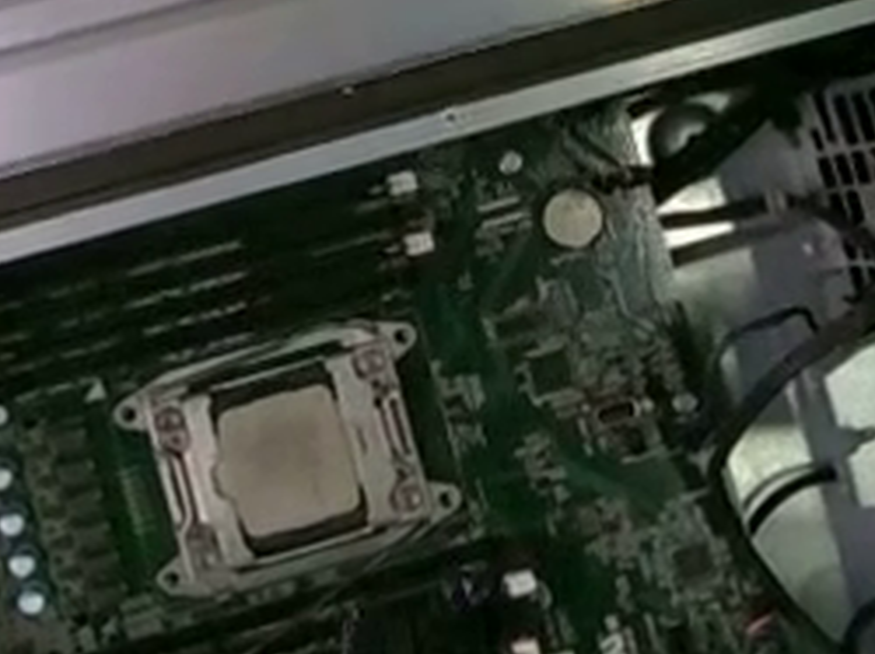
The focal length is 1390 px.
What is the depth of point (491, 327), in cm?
47.3
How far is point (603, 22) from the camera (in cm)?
33.0
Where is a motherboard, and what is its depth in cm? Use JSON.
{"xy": [75, 494], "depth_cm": 45.2}
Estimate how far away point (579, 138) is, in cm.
47.8
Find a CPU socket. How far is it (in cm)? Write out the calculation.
Location: (285, 442)
Endpoints: (166, 491), (406, 425)
Span in pixels = sqrt((406 - 166)**2 + (491 - 425)**2) = 249 px
Physical span ~ 8.2 cm
Distance = focal length * physical span / span in pixels = 1390 * 8.2 / 249 = 45.8 cm
